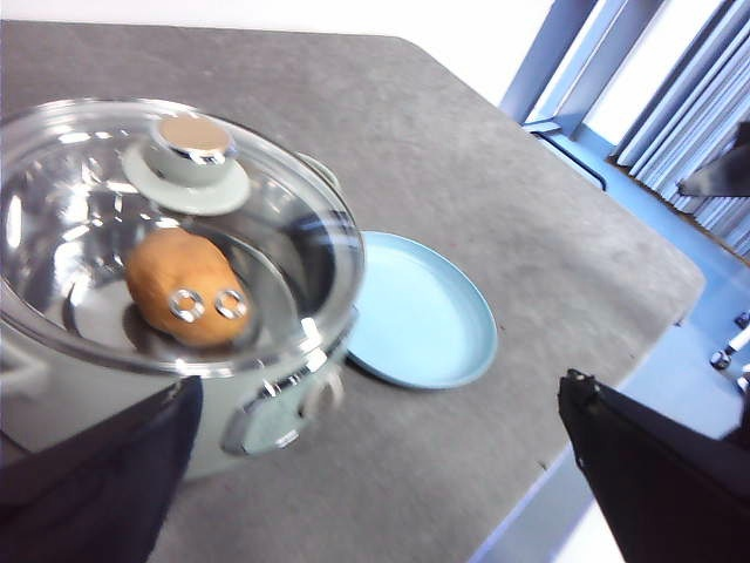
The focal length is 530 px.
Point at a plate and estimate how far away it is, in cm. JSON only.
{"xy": [425, 333], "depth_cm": 54.1}
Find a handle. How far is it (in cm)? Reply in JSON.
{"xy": [25, 375], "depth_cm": 25.1}
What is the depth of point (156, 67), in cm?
71.5
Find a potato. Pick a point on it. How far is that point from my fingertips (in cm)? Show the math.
Where the fingertips would meet: pixel (383, 389), depth ≈ 13.3 cm
Potato: pixel (172, 260), depth ≈ 36.2 cm
Forward = object depth - fingertip depth = 36.2 - 13.3 = 22.9 cm
Right of the fingertips ≈ -14.3 cm
Down from the fingertips ≈ -4.1 cm
Total distance = √(forward² + right² + down²) = √(22.9² + (-14.3)² + (-4.1)²) = 27.3 cm
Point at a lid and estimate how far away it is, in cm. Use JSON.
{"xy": [100, 173], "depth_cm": 37.6}
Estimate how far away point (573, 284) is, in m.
0.724
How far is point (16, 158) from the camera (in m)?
0.323
